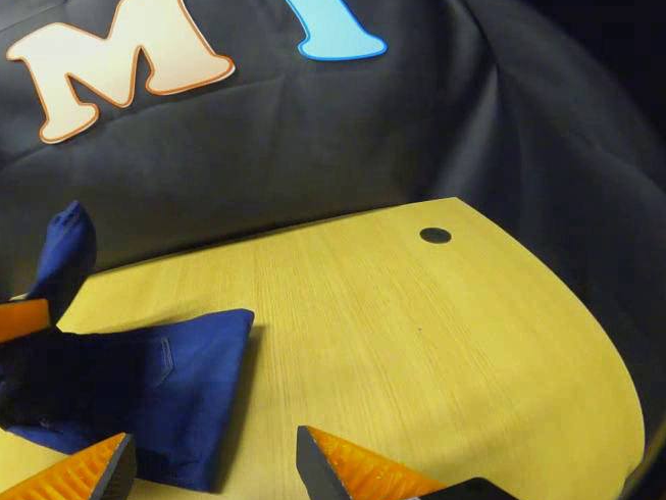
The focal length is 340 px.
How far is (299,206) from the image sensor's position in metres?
0.636

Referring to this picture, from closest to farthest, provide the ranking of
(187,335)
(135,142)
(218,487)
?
(218,487)
(187,335)
(135,142)

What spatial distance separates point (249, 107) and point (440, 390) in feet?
1.780

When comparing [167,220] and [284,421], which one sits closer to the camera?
[284,421]

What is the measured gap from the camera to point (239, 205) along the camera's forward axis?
1.960ft

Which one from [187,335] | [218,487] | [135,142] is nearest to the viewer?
[218,487]

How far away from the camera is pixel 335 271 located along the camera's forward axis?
20.95 inches

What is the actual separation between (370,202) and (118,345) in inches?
21.46

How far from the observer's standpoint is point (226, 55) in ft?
1.494

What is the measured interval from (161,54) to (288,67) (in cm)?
21.6

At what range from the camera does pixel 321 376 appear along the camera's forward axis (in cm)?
34.0

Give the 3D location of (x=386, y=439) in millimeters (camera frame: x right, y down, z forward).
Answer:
(67, 194, 265)

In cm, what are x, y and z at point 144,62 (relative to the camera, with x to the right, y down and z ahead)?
(-27.0, -38.8, 41.4)

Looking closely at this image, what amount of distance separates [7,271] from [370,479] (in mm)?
845

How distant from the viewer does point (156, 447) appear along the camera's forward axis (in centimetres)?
22.3

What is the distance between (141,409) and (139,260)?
43.1cm

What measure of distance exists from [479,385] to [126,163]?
0.651 m

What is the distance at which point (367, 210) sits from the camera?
0.687 m

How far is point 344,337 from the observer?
1.301ft

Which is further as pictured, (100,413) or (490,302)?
(490,302)

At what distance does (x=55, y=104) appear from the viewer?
381 millimetres

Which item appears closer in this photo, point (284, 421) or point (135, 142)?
point (284, 421)

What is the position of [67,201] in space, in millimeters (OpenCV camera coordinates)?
(-488, -131, 473)
